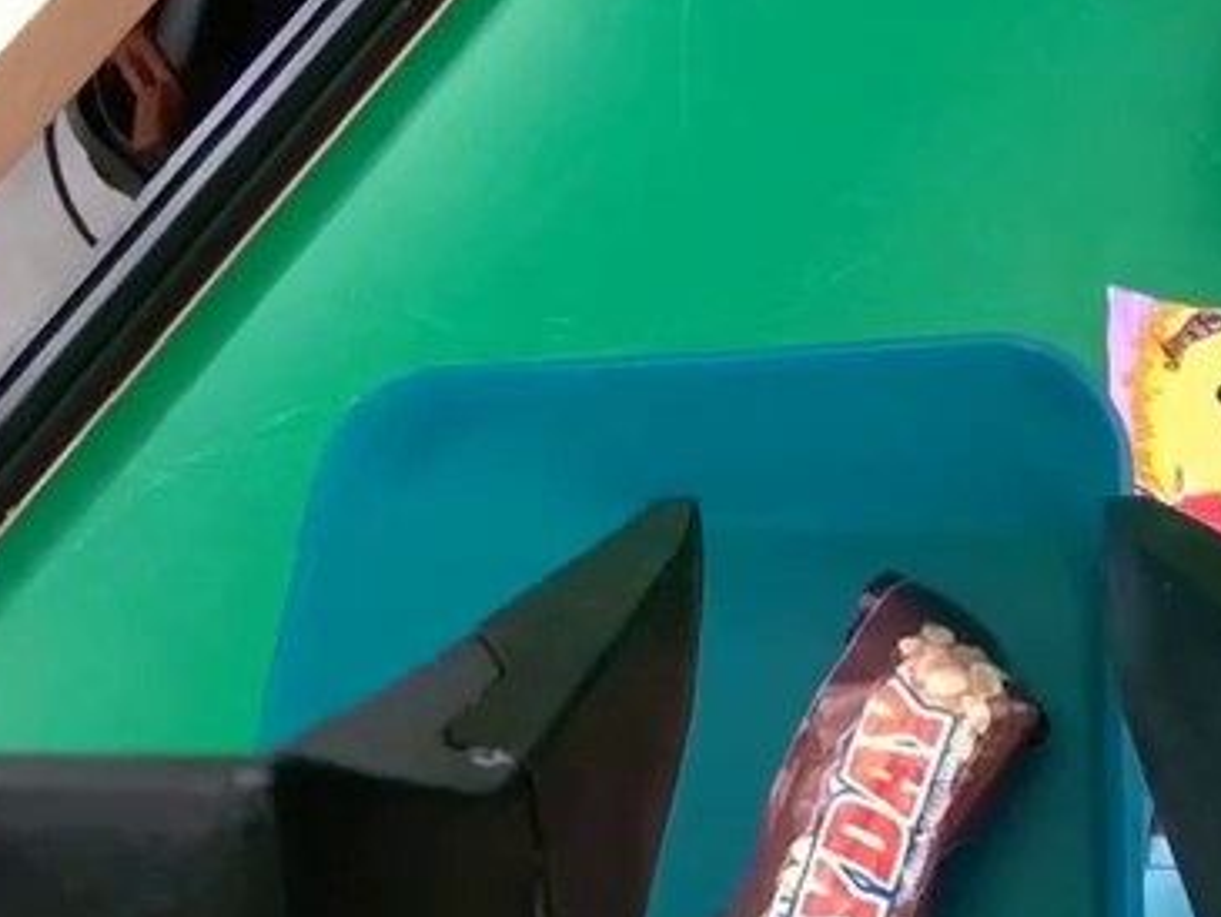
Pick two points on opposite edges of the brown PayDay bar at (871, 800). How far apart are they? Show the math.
Actual size ≈ 2.9 cm
Endpoints: (787, 760), (956, 841)
Size in pixels = √((956 − 787)² + (841 − 760)²) = 187 px
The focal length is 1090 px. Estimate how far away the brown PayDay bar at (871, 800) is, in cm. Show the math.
Distance from the camera = focal length × actual size ÷ size in pixels = 1090 × 2.9 ÷ 187 = 16.9 cm
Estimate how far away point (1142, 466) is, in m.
0.170
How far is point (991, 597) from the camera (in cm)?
19.6
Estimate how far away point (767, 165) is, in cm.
25.2
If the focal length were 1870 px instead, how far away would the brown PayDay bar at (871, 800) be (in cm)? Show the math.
Distance from the camera = focal length × actual size ÷ size in pixels = 1870 × 2.9 ÷ 187 = 29.0 cm
